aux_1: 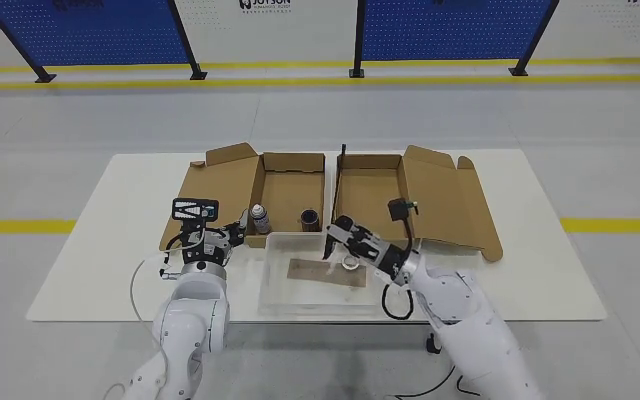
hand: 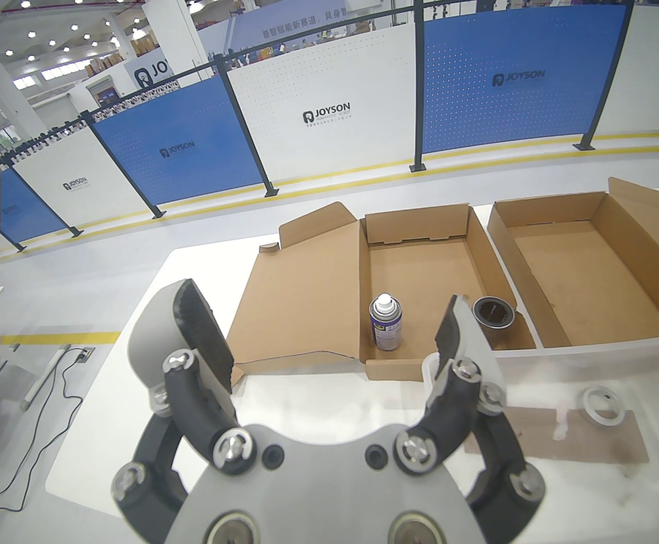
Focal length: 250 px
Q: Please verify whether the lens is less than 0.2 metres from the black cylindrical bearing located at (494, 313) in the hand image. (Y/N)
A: N.
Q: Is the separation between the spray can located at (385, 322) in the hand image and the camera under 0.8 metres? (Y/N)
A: Y.
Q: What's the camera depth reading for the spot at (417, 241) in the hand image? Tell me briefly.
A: About 0.53 metres.
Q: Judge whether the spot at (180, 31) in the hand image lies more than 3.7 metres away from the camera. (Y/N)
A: N.
